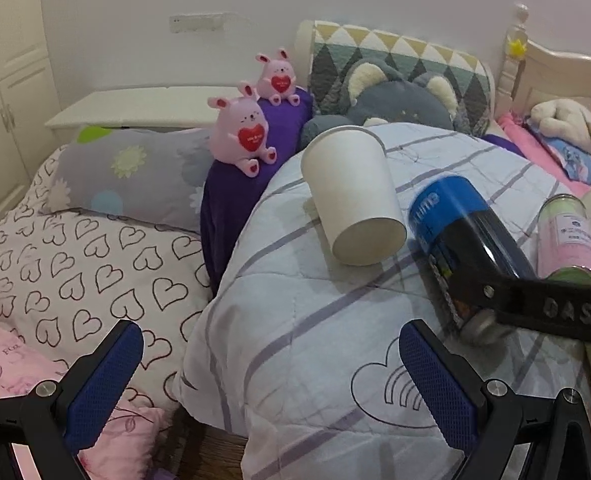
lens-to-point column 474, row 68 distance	87.3 centimeters
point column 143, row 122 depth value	95.8 centimeters
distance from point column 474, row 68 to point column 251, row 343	119.6 centimeters
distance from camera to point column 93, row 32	102.2 centimeters
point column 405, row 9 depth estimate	87.1 centimeters
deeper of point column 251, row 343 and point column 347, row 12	Point column 347, row 12
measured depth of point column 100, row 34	103.4 centimeters
